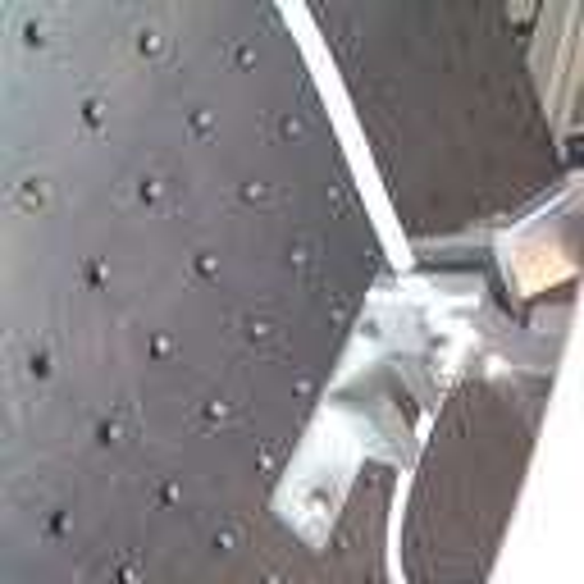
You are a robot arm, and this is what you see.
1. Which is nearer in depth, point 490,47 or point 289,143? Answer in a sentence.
In the depth comparison of point 490,47 and point 289,143, the closer one is point 289,143.
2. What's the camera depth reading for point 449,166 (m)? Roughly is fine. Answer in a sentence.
The scene depth at point 449,166 is 0.21 m.
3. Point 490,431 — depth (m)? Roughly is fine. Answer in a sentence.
The camera sees point 490,431 at a depth of 0.24 m.
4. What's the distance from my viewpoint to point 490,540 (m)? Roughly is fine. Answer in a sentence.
The estimated depth of point 490,540 from the camera is 0.24 m.
